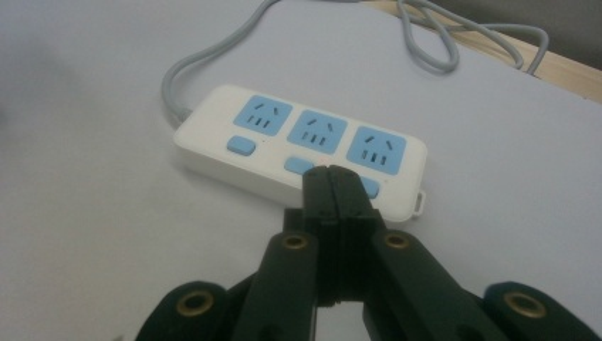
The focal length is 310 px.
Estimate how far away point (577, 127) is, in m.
0.262
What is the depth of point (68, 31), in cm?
34.4
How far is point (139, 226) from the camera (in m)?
0.205
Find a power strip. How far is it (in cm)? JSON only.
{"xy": [253, 138], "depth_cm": 21.2}
